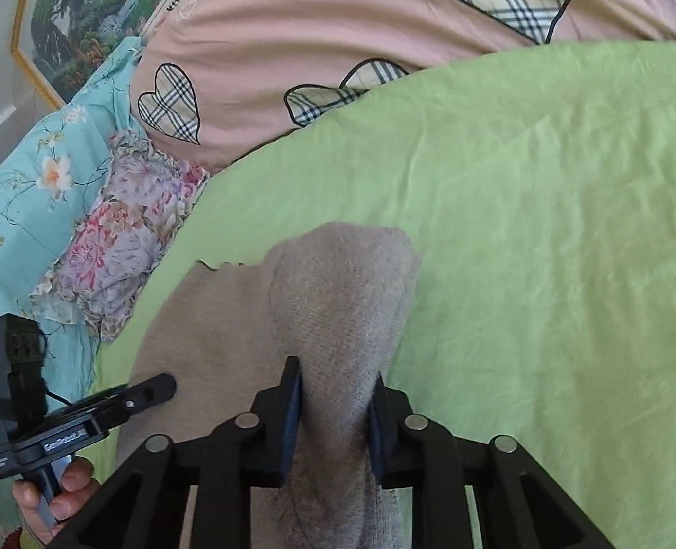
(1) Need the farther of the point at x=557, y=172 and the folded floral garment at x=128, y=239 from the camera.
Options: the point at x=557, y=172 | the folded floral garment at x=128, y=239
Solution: the folded floral garment at x=128, y=239
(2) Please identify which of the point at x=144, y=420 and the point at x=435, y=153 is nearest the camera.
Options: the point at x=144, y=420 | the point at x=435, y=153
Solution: the point at x=144, y=420
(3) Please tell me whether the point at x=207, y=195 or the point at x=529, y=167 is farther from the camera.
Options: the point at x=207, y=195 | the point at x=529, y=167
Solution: the point at x=207, y=195
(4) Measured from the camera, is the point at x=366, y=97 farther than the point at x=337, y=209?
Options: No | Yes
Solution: Yes
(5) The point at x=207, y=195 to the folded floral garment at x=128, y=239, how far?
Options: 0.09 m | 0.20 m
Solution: 0.20 m
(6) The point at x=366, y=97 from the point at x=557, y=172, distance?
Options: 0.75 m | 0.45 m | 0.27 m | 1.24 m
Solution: 0.27 m
